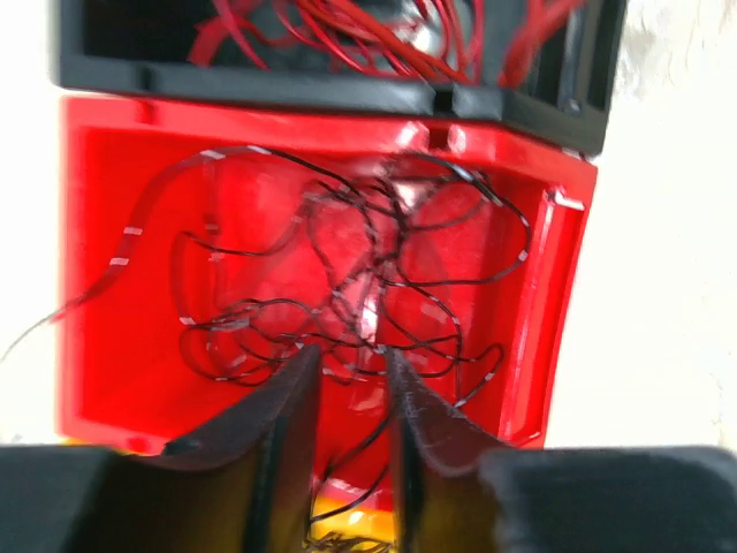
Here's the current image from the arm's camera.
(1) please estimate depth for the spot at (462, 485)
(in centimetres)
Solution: About 4 cm.
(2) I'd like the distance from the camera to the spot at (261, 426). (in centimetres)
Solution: About 8 cm from the camera.
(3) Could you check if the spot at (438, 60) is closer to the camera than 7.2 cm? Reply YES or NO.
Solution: NO
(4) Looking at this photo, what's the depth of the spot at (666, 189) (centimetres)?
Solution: 18 cm or so.
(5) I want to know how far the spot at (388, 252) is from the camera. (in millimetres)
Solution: About 205 mm from the camera.
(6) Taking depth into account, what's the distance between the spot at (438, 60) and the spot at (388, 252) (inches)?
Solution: Just about 3 in.
